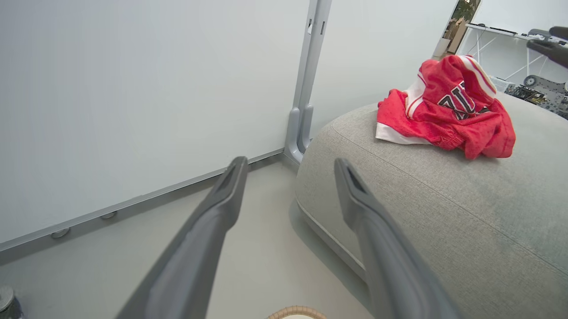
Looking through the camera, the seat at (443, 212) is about 31 centimetres away.
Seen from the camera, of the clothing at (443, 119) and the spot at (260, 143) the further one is the spot at (260, 143).
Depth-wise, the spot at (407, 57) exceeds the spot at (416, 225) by 72 centimetres.
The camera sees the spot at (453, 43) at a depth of 358 centimetres.
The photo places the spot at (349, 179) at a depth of 9 centimetres.
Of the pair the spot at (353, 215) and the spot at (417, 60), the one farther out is the spot at (417, 60).
